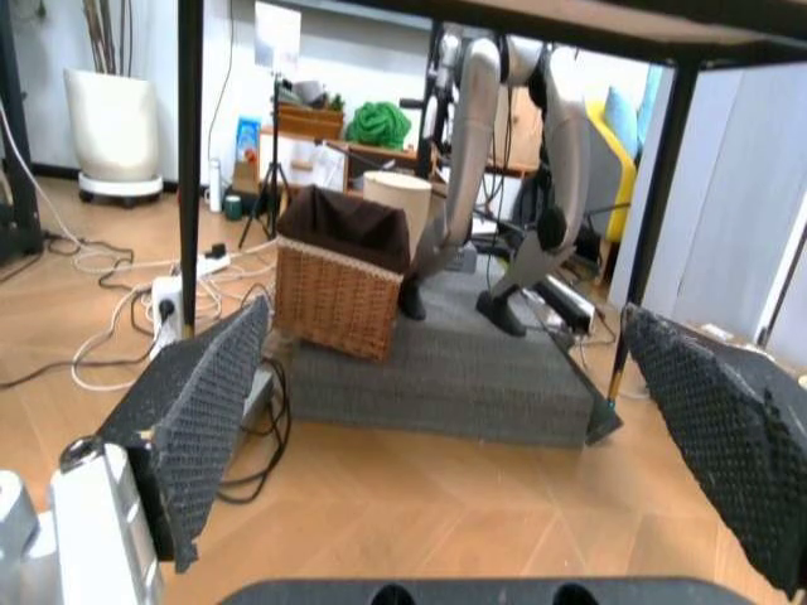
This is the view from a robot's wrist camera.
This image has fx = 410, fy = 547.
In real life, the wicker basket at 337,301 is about 28.8 cm long.
